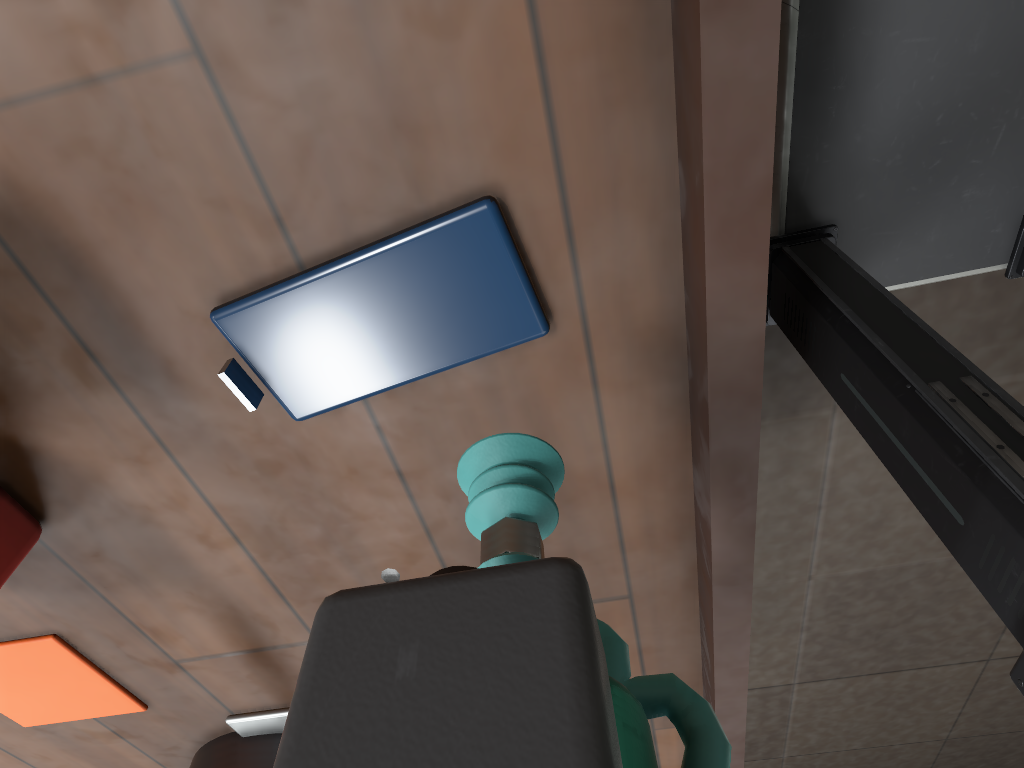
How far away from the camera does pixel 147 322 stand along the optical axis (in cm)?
22.8

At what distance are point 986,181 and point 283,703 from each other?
987 millimetres

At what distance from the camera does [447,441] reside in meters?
0.269

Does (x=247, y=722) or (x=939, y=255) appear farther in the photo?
(x=939, y=255)

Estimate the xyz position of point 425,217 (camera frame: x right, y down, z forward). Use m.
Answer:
(-0.031, -0.059, 0.205)

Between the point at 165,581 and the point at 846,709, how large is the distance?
262.8 cm

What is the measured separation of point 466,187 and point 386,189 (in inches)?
1.09

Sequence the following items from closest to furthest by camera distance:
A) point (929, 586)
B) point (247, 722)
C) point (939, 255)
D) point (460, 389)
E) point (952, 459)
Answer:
point (460, 389), point (247, 722), point (952, 459), point (939, 255), point (929, 586)

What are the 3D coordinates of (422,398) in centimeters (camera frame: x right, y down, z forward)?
(-3.9, 0.6, 25.4)

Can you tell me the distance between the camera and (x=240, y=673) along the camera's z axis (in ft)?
1.281

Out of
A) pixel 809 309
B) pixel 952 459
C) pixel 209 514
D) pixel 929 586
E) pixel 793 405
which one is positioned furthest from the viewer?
pixel 929 586

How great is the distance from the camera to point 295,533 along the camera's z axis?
30.6cm

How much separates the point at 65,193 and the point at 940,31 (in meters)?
0.849

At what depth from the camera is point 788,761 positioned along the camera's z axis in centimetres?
247.5

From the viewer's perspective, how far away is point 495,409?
25.8 cm

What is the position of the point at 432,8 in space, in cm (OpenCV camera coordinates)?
(-2.3, -11.0, 16.8)

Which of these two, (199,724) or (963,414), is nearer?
(199,724)

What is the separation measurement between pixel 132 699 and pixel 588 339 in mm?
413

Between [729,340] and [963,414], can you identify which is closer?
[729,340]

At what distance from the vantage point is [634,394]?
0.255m

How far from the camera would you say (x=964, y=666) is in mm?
2018

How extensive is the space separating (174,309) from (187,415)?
55mm

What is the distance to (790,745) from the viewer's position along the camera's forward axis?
2.378m
